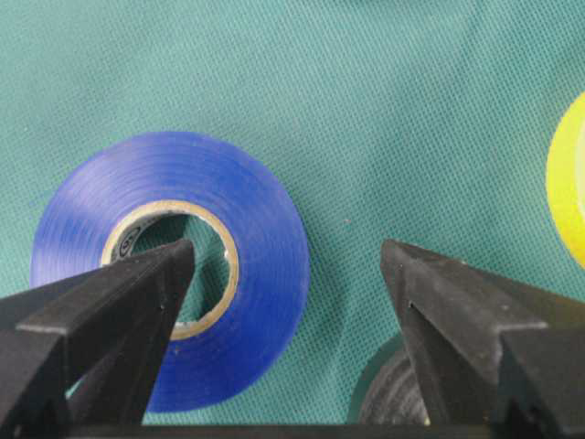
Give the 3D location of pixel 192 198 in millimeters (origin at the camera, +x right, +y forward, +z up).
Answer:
(-25, 156, 8)

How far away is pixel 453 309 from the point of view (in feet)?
0.316

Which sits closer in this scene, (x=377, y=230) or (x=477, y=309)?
(x=477, y=309)

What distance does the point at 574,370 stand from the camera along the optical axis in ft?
0.256

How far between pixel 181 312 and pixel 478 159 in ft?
0.319

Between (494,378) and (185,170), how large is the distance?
10.0 centimetres

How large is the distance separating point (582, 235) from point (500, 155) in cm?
3.2

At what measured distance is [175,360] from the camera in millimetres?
154

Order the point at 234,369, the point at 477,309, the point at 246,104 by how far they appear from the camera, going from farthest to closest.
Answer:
the point at 246,104 → the point at 234,369 → the point at 477,309

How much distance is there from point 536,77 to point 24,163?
0.152 meters

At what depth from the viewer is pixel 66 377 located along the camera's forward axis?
8.3 cm

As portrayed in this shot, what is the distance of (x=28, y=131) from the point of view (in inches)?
6.81

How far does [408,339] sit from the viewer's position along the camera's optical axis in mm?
128

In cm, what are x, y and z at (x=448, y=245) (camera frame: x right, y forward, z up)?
(4.7, 17.3, -0.5)

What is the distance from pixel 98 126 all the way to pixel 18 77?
28mm

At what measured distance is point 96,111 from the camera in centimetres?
17.4

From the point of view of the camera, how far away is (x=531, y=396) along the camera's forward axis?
0.255 ft

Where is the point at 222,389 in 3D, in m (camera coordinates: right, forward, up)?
(-0.017, 0.154, -0.042)

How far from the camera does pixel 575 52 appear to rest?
0.176m

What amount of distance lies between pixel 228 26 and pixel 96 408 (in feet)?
0.371

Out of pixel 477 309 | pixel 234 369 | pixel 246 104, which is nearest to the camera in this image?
pixel 477 309

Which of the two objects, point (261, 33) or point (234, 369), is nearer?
point (234, 369)

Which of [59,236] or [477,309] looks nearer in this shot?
[477,309]
